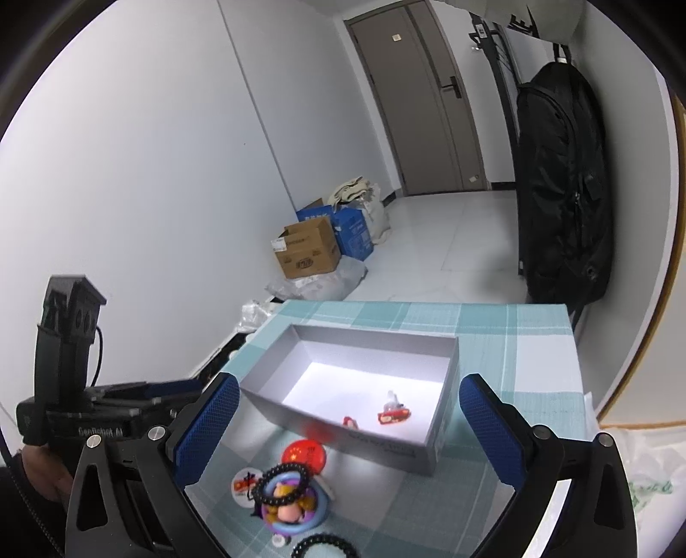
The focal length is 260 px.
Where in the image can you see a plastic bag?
(643,472)

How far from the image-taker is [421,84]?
1.67m

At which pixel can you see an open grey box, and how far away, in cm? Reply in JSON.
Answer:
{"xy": [373, 333], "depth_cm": 23.6}

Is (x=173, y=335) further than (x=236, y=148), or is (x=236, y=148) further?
(x=236, y=148)

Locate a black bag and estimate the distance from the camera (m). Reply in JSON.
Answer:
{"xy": [562, 193], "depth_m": 0.267}

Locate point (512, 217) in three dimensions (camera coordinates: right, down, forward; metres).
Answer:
(1.049, -0.520, 1.427)

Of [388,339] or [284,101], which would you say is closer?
[388,339]

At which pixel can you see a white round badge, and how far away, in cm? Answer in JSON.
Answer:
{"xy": [245, 483], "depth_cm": 18.6}

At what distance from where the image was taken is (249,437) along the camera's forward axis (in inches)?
9.40

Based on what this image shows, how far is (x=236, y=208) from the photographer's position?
107.6 cm

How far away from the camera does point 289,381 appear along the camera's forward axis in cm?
28.2

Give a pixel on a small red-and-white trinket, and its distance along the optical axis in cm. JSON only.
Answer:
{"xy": [392, 412], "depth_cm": 20.6}

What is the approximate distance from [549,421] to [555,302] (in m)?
0.31

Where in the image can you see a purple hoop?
(309, 516)

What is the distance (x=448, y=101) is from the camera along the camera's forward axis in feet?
5.46

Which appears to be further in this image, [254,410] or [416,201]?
[416,201]

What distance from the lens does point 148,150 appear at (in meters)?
0.67

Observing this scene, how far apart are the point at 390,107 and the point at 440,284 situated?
6.150 ft

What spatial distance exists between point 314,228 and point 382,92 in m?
1.78

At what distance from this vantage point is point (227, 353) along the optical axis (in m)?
1.05

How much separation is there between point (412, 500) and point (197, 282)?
1074mm

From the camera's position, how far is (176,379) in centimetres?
87.9

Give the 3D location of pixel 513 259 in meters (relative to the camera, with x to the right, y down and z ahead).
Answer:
(0.767, -0.183, 1.070)
